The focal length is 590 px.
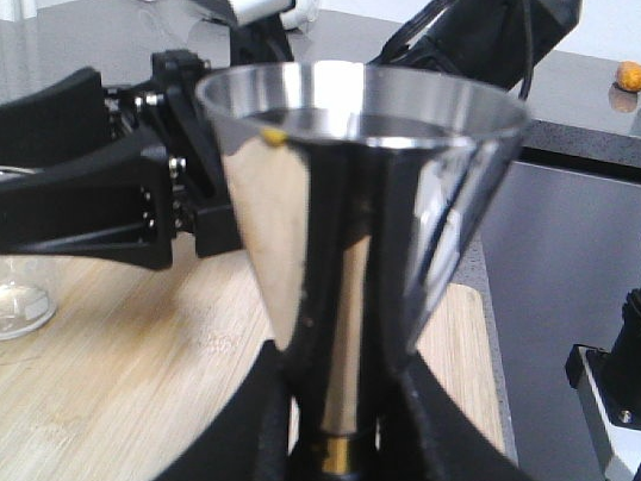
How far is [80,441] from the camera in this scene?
0.722 ft

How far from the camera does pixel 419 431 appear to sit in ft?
0.256

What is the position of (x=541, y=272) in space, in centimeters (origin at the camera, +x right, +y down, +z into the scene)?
(32.1, 4.6, 84.6)

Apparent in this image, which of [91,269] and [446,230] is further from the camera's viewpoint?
[91,269]

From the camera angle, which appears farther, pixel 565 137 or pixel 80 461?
pixel 565 137

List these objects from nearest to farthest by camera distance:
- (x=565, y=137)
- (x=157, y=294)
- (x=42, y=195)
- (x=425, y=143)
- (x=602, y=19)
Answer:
1. (x=425, y=143)
2. (x=42, y=195)
3. (x=157, y=294)
4. (x=565, y=137)
5. (x=602, y=19)

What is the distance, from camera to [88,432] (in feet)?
0.734

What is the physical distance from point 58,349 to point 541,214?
694 millimetres

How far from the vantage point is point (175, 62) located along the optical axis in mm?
250

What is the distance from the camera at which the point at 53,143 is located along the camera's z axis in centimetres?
27.8

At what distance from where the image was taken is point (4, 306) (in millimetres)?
278

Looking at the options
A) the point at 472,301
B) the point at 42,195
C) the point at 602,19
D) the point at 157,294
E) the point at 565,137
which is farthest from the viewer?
the point at 602,19

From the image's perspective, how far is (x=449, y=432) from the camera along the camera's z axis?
3.06 inches

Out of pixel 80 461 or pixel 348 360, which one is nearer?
pixel 348 360

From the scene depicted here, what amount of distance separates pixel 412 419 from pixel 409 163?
3.7 cm

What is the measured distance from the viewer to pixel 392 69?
107 millimetres

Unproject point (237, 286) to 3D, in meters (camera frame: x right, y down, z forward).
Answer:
(-0.044, 0.024, 0.314)

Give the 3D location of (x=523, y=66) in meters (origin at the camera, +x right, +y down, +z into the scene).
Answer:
(0.106, -0.091, 0.300)

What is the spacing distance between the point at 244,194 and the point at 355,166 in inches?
0.72

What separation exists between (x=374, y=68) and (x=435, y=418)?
62 mm

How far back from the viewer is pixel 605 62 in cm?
122.1

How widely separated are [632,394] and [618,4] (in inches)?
40.23
